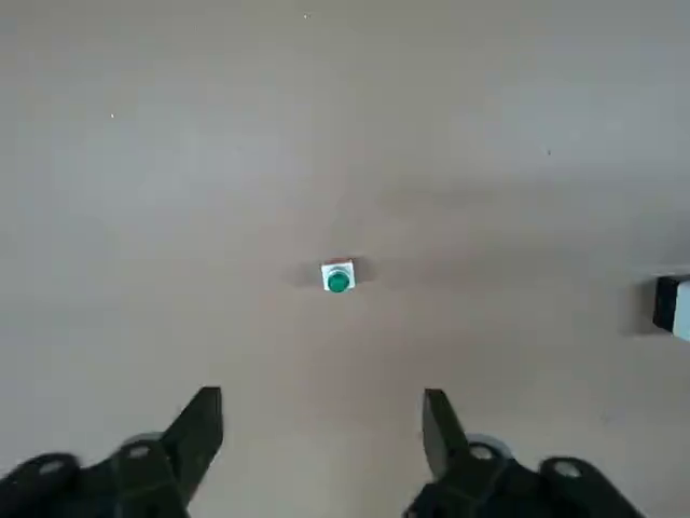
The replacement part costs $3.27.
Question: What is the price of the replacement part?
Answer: $3.27

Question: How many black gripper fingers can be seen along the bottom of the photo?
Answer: Two

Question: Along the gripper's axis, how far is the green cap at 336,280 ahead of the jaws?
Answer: 32 centimeters

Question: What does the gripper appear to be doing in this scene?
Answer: It seems to be hovering open over a small object on a plain surface, perhaps about to pick it up or press it.

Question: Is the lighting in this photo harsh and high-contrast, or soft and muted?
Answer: The lighting is soft and muted, with only faint, blurry shadows.

